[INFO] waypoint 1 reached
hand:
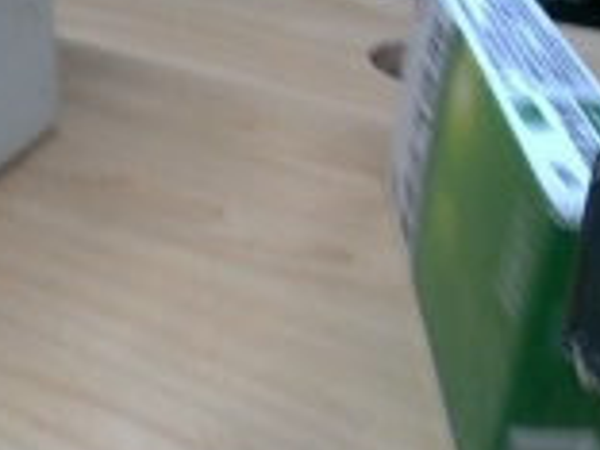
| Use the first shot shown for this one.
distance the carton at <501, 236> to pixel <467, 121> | 4 cm |
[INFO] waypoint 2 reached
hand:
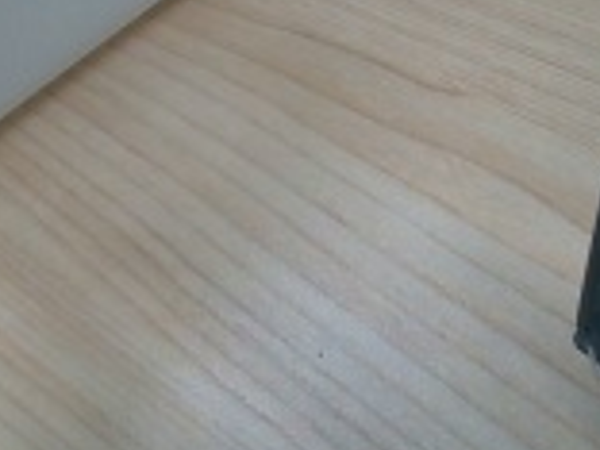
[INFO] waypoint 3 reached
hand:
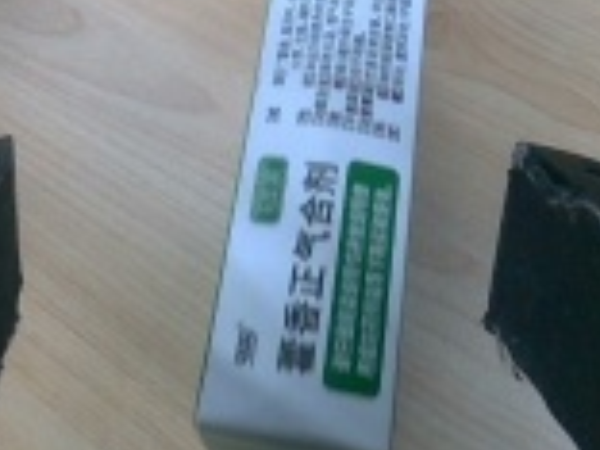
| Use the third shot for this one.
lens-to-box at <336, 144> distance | 14 cm |
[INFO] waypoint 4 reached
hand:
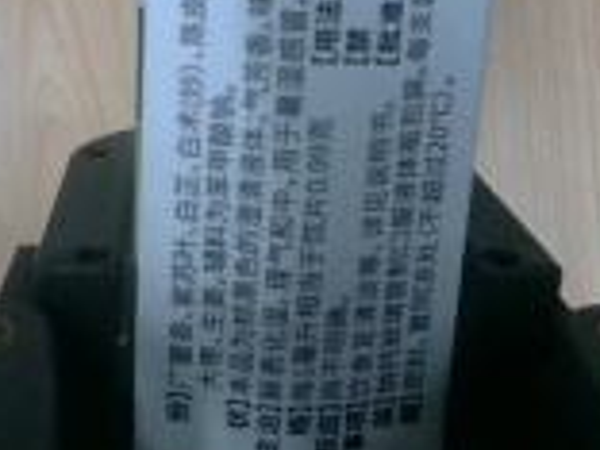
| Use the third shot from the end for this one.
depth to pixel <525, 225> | 16 cm |
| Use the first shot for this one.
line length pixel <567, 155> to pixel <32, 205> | 20 cm |
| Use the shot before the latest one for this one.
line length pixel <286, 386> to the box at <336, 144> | 4 cm |
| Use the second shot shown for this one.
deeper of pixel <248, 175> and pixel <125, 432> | pixel <248, 175> |
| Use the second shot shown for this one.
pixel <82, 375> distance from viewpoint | 14 cm |
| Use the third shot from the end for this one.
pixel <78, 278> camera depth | 15 cm |
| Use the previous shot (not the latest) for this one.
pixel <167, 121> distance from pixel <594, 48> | 13 cm |
